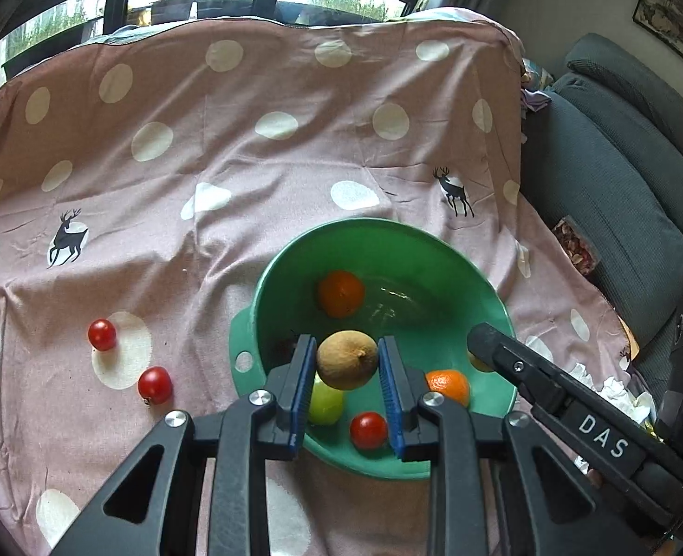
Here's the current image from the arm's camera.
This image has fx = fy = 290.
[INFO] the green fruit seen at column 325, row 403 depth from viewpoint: 7.4 inches
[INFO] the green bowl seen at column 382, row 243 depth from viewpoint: 10.2 inches
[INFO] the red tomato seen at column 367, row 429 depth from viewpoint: 7.4 inches
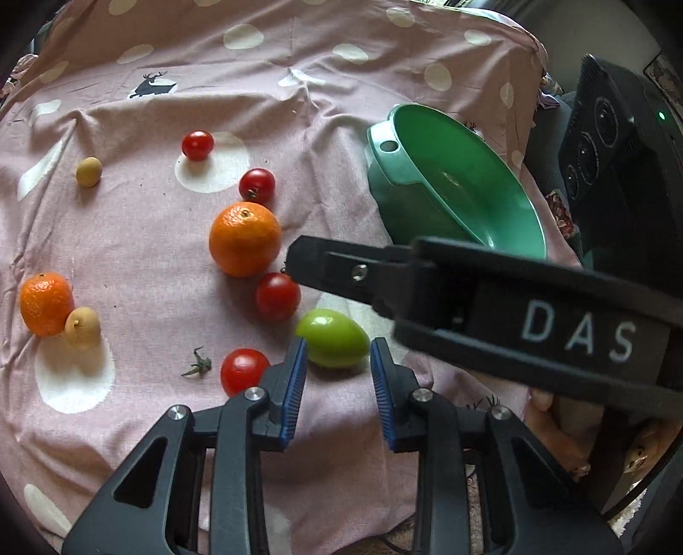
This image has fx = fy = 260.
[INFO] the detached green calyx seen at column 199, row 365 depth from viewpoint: 5.1 inches
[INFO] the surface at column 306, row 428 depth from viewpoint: 4.5 inches
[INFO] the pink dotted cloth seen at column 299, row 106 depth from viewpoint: 8.8 inches
